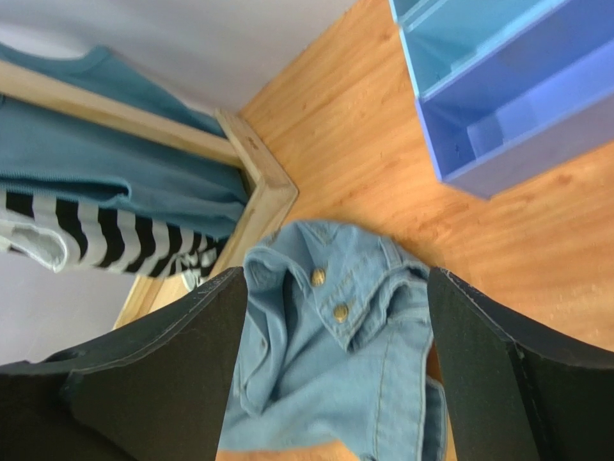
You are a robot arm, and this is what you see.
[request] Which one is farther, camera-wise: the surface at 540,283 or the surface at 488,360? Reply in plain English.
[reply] The more distant is the surface at 540,283.
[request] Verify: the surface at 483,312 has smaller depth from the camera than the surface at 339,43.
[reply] yep
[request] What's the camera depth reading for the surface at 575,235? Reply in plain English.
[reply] Maybe 283 mm.
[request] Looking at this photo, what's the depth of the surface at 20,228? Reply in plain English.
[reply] About 376 mm from the camera.
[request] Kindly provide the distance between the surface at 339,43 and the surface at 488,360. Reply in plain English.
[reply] They're about 534 mm apart.
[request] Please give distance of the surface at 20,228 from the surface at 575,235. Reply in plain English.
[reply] Around 454 mm.
